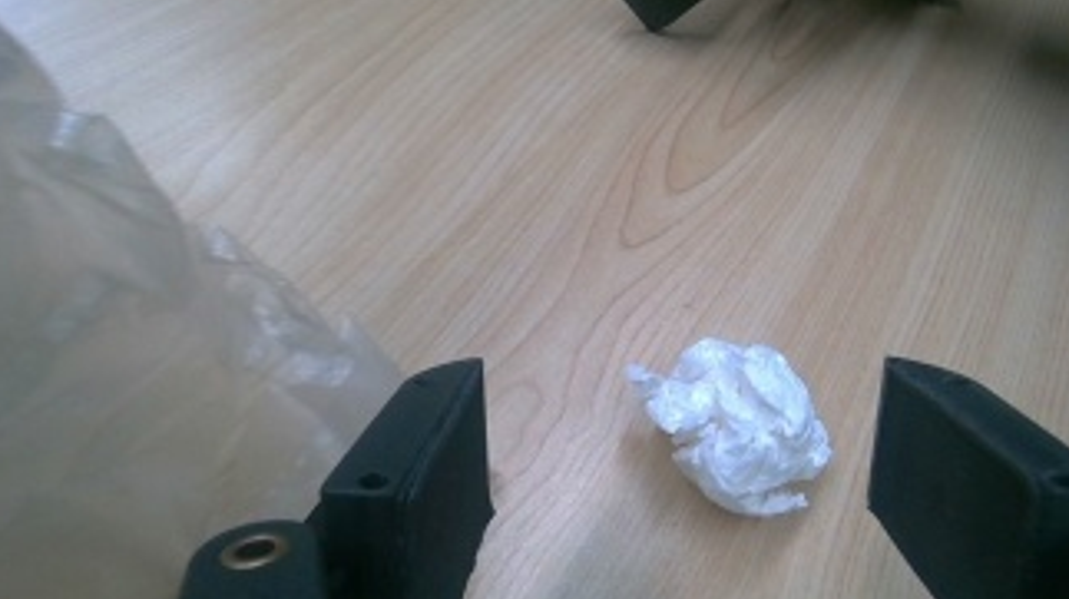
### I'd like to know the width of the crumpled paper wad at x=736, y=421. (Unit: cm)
Roughly 3.0 centimetres.

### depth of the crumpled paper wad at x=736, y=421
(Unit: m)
Roughly 0.143 metres.

